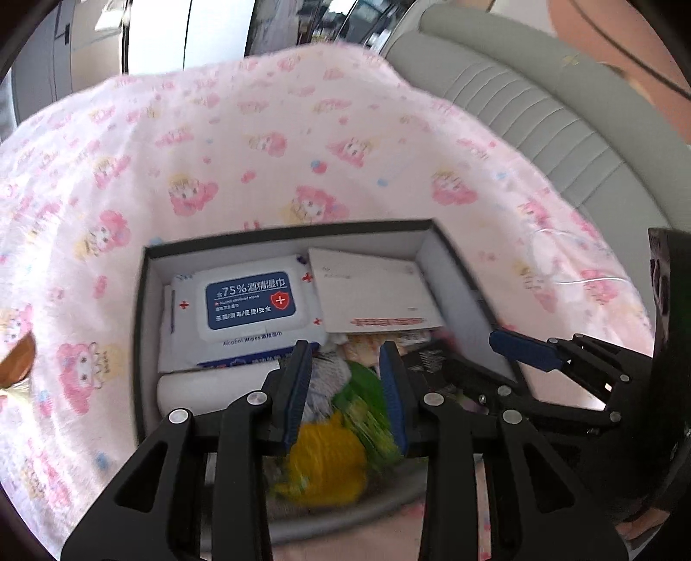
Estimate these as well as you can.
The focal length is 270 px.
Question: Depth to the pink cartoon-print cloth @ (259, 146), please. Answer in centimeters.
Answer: ~44.0 cm.

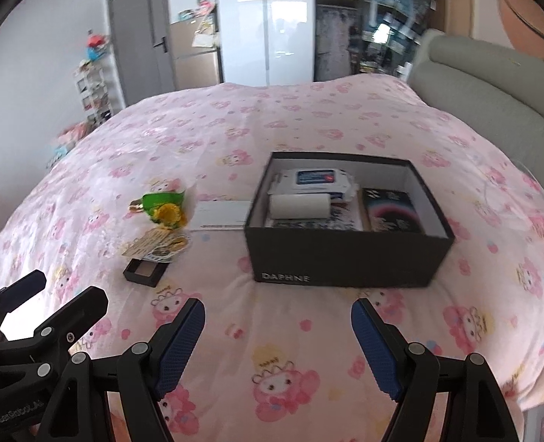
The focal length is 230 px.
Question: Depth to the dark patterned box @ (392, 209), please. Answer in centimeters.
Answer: ~40.5 cm.

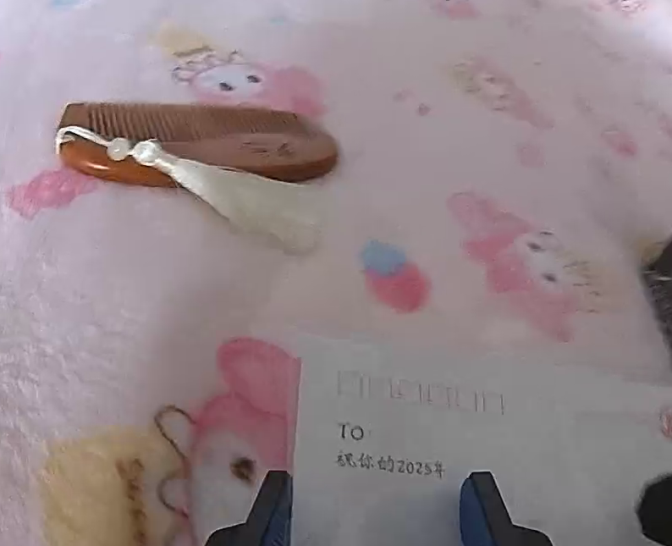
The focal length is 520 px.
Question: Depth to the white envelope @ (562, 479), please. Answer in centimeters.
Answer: ~12.3 cm.

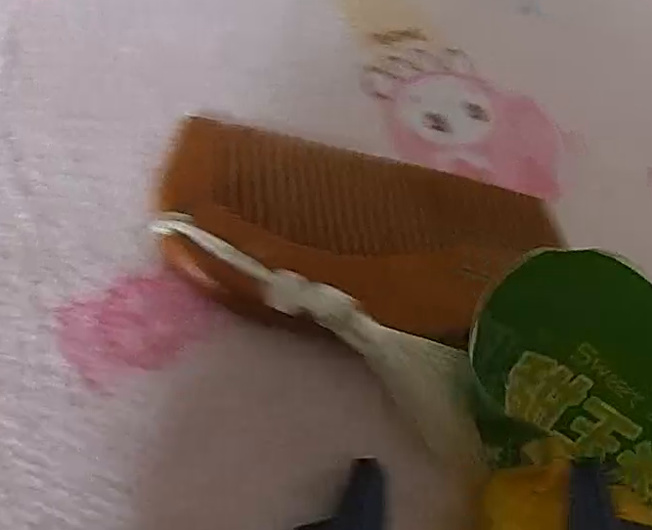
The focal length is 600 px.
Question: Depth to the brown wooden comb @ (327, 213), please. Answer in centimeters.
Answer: ~13.6 cm.

